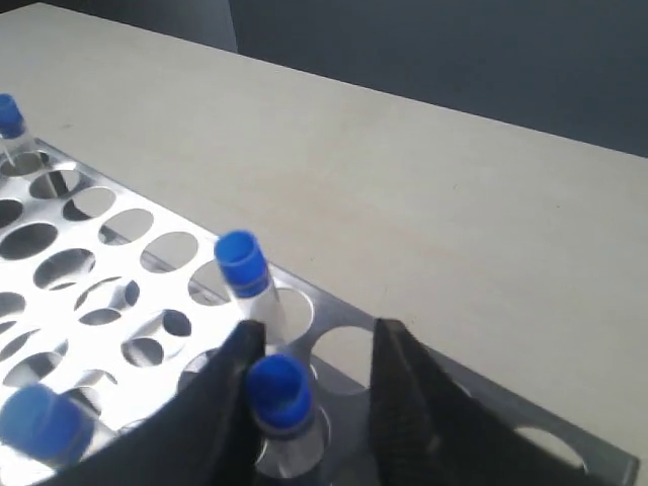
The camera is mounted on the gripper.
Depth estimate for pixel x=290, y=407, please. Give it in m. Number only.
0.094
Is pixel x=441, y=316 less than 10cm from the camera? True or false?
false
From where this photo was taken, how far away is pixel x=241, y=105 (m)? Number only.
0.452
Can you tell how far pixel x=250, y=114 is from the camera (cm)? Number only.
43.7
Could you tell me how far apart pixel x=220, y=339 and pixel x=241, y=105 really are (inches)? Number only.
13.3
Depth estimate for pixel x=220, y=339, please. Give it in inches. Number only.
5.8
